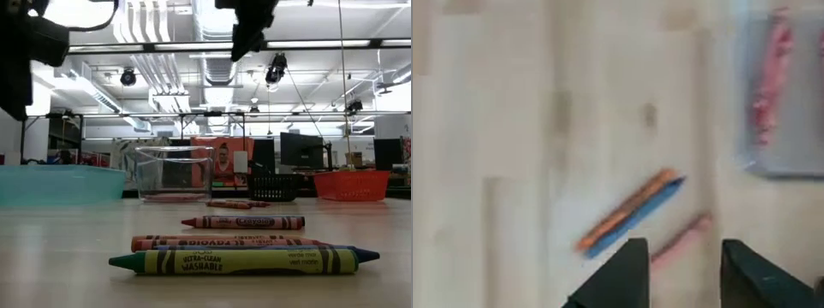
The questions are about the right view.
Measured from the camera, the point at 425,289 is 0.358 m away.
The distance between the camera and the point at 694,60 comes out to 0.366 m.
The point at 431,304 and the point at 690,221 sit about 0.205 m from each other.
Along the camera's viewing axis, the point at 759,140 is 0.353 m out.
The depth at the point at 541,276 is 0.353 m.
The distance from the camera to the point at 762,118 is 0.350 m.
